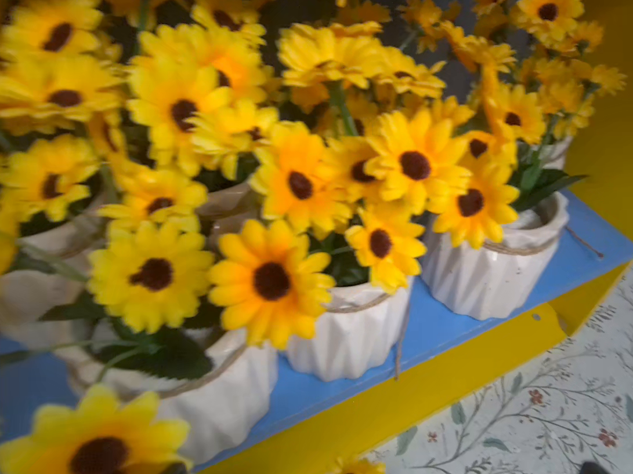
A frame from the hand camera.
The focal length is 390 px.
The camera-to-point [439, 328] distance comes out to 26.5 cm.
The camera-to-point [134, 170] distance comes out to 15.5 cm.
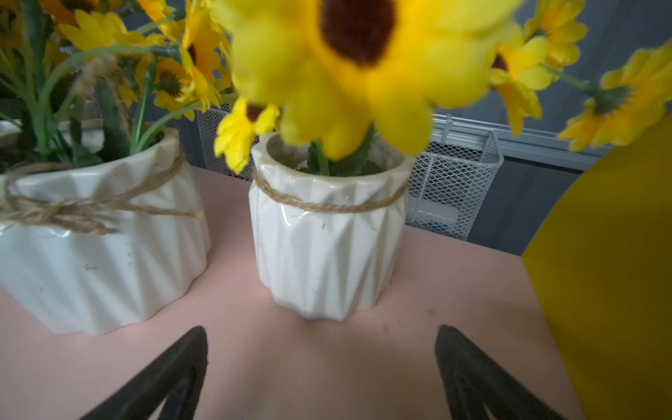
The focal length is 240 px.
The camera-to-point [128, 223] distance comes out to 11.0 cm.
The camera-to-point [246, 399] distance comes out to 10.6 cm.
